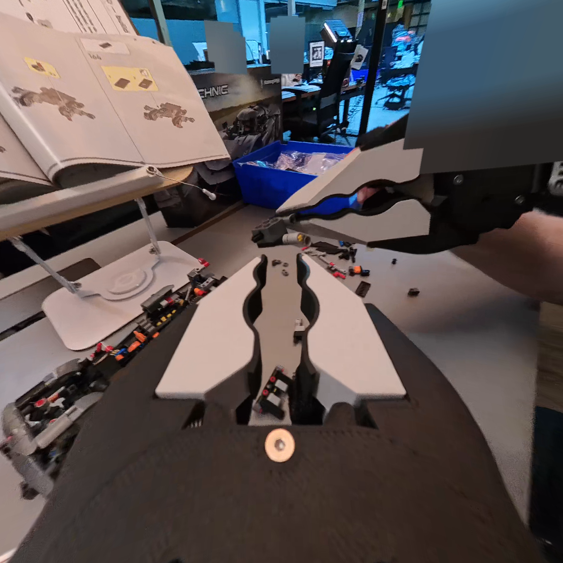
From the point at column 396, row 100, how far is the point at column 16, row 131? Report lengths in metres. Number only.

6.095

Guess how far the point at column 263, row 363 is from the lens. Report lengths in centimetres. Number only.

29.5

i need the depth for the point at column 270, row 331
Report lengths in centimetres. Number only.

32.9

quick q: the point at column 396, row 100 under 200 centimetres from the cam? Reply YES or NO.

NO

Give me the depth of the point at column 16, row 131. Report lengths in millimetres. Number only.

247

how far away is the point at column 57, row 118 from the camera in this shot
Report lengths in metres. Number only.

0.255

